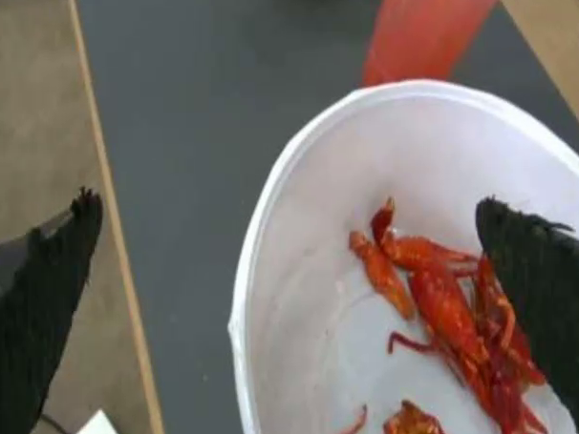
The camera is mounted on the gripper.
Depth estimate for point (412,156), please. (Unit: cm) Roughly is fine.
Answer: 29 centimeters
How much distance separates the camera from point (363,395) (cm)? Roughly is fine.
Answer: 28 centimeters
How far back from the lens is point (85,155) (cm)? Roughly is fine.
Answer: 112 centimeters
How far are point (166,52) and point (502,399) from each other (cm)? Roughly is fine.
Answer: 29 centimeters
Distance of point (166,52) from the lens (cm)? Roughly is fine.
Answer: 35 centimeters
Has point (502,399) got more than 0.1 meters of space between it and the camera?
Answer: yes
